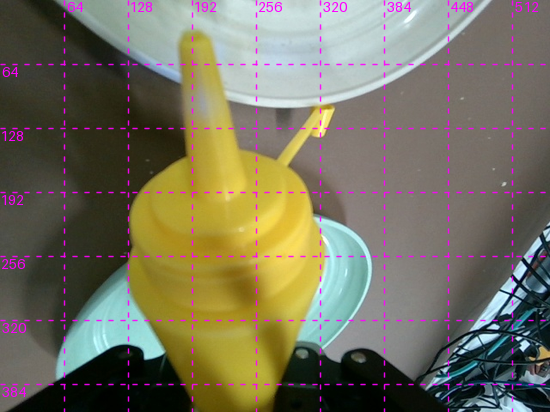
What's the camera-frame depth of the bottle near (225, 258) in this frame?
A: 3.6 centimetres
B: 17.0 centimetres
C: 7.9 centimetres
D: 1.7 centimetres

C

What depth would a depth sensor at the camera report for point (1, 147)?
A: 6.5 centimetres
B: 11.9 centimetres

B

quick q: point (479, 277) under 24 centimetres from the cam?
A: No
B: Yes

A

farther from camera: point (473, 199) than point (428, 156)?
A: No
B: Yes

B

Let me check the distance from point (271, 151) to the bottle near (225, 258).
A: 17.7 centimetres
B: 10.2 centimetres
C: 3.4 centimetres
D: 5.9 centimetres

B

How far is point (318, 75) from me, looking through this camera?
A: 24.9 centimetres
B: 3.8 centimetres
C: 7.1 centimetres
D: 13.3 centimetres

D

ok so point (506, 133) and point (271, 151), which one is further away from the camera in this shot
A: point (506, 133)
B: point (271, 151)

A

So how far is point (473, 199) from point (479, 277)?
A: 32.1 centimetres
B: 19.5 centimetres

B

